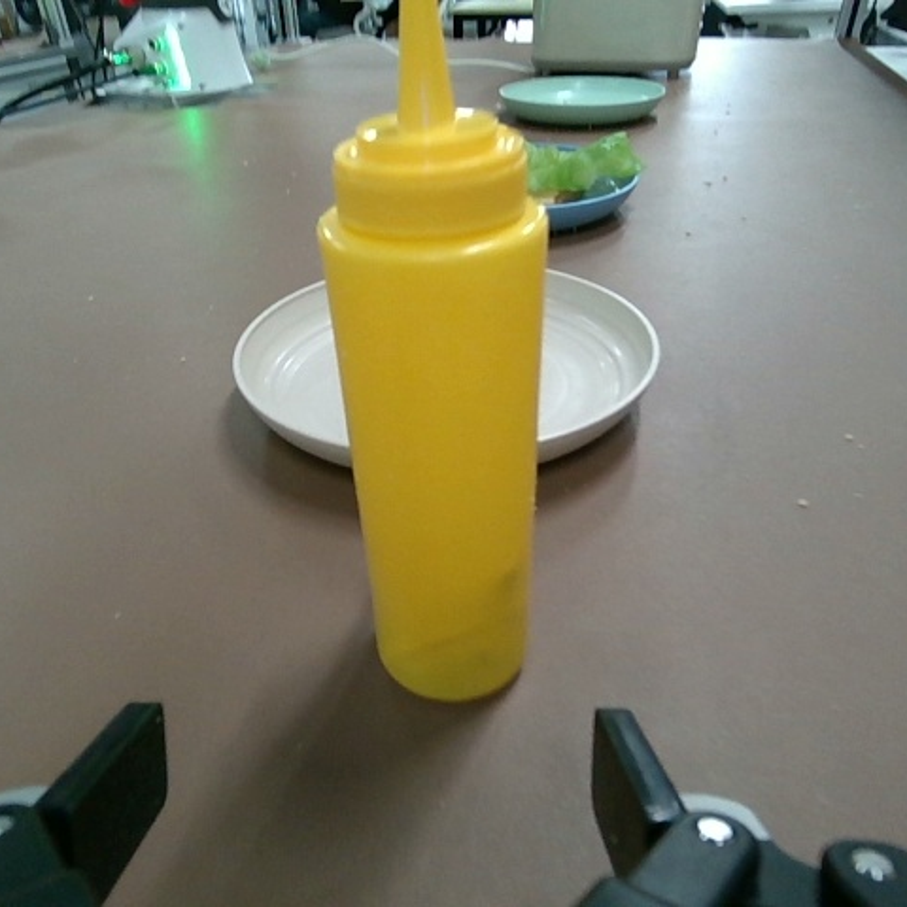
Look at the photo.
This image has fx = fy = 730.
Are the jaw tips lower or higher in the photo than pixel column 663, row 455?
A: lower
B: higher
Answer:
A
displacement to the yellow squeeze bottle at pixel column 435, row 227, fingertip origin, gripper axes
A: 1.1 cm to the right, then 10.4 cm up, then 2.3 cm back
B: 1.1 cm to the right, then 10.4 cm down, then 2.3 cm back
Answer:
A
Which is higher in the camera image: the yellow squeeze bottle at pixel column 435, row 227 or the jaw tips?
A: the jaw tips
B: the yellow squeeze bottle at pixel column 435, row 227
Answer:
B
